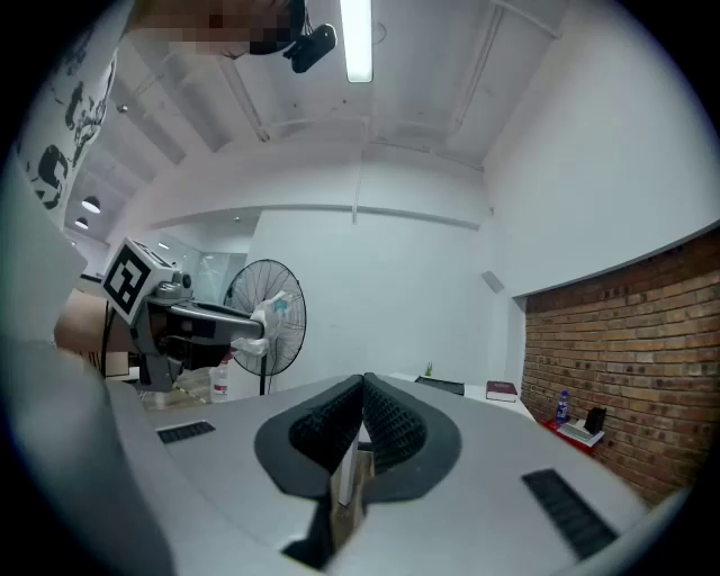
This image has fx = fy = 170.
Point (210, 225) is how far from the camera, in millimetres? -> 2222 millimetres
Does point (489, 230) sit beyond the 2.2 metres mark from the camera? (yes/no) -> No
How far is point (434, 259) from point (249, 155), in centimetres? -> 316 centimetres
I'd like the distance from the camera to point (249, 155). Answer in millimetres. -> 2029 millimetres
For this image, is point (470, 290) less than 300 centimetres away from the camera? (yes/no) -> Yes
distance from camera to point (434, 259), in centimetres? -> 160 centimetres
